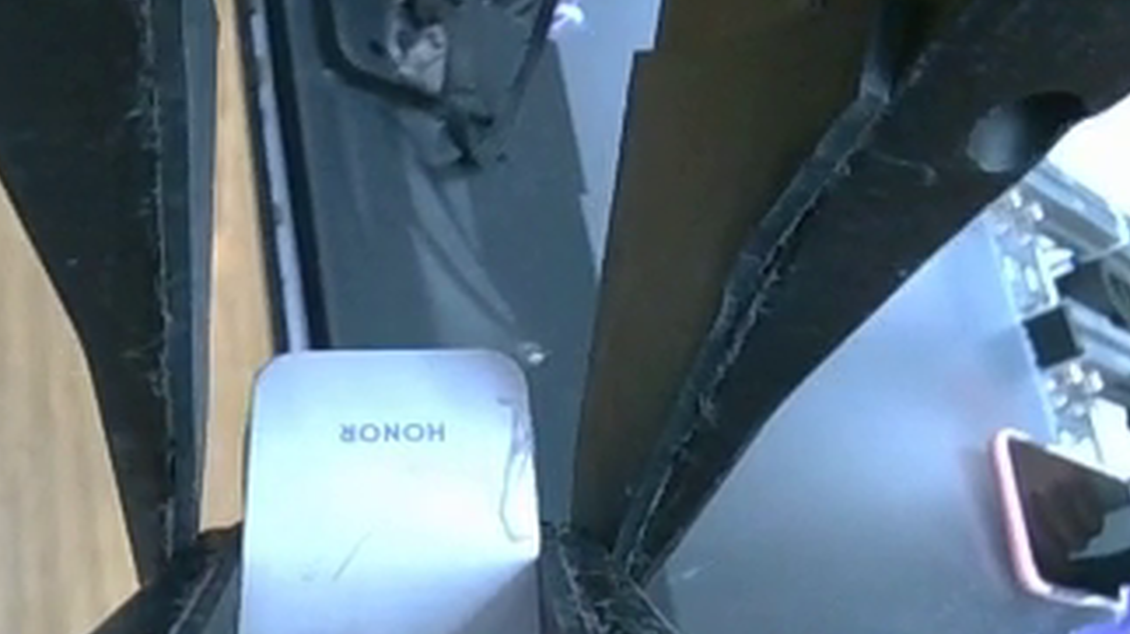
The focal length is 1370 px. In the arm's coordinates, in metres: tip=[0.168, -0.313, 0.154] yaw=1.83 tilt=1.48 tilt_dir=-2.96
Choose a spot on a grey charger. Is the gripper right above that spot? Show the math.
Grey charger: at (390, 530)
Spot straight below the gripper: (397, 539)
Offset right in the image: about -0.010 m
Offset up in the image: about -0.007 m
Image right, in the arm's axes = (cos(yaw), sin(yaw)) = (cos(1.83), sin(1.83)) = (-0.256, 0.967)
Image up, in the arm's axes = (-sin(yaw), cos(yaw)) = (-0.967, -0.256)
Move = offset right * image right + offset up * image up = -0.010 * (-0.256, 0.967) + (-0.007) * (-0.967, -0.256) = (0.009, -0.008) m
Goal = tip + move = (0.168, -0.313) + (0.009, -0.008) = (0.177, -0.321) m
Distance to move = sqrt(0.009^2 + (-0.008)^2) = 0.012 m
Lined up (within 0.02 m)? 0.012 < 0.02, so yes
